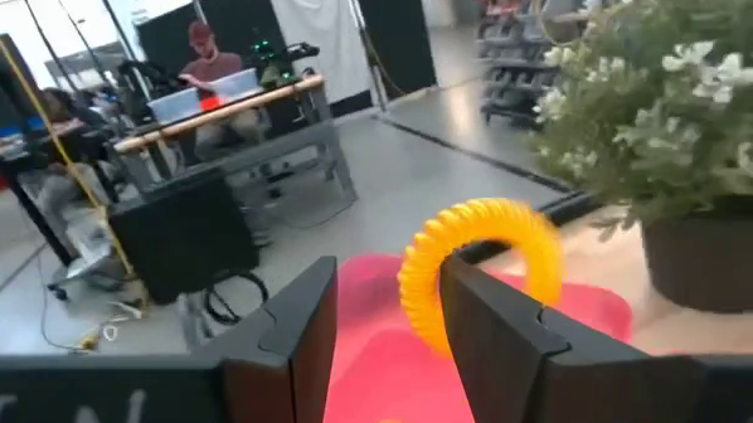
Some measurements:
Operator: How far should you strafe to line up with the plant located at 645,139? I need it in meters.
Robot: right 0.137
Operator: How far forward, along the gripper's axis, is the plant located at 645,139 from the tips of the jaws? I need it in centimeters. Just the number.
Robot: 10.8
